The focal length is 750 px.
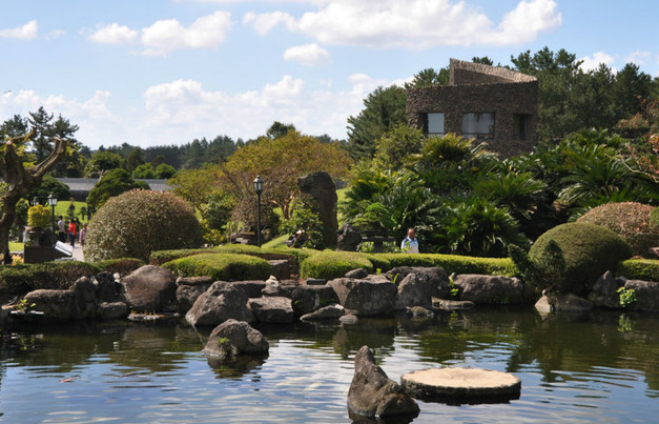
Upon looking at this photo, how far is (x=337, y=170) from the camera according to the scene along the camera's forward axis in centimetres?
4782

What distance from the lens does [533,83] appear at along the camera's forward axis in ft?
140

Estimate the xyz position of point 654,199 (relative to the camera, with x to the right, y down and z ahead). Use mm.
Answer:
(10717, -417, 24433)

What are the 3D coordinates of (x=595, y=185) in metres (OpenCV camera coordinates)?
(9.55, -0.94, 26.64)

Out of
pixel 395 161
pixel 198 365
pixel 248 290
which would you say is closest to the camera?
pixel 198 365

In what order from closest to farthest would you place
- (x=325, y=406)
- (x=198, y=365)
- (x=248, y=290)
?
1. (x=325, y=406)
2. (x=198, y=365)
3. (x=248, y=290)

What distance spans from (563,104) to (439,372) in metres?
63.5

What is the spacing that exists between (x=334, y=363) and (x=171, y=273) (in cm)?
757

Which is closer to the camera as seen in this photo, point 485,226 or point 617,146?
point 485,226

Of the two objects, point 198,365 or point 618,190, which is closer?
point 198,365

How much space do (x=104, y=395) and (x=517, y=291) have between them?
1299cm

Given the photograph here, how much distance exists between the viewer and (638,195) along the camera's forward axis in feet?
80.8

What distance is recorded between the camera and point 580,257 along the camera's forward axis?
19233 mm

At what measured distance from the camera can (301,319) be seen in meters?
17.3

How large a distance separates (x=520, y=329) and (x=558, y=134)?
5655 cm

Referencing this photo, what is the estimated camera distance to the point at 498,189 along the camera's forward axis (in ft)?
87.2

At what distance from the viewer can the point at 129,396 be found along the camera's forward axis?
985 centimetres

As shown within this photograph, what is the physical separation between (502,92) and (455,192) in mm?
17065

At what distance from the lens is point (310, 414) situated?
8.95m

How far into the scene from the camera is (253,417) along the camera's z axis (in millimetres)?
8773

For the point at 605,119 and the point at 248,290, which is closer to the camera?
the point at 248,290

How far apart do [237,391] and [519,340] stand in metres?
6.64

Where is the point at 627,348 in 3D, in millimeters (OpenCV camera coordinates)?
(5474, 2506, 13557)
